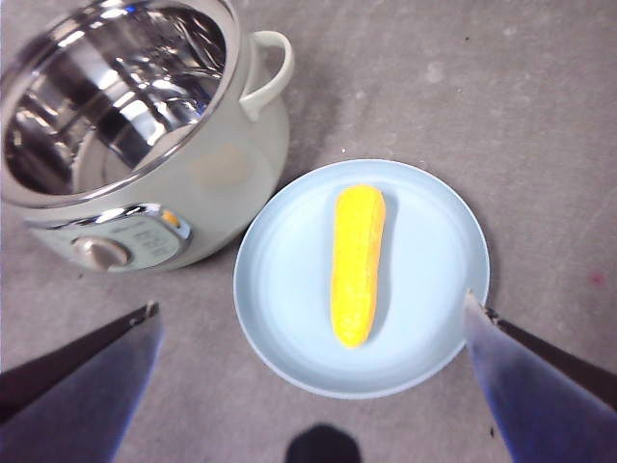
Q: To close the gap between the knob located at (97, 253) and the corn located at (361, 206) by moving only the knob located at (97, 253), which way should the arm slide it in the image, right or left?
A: Right
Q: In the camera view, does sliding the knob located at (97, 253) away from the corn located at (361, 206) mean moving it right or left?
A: Left
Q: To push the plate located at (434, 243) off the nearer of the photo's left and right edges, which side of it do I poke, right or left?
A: Left
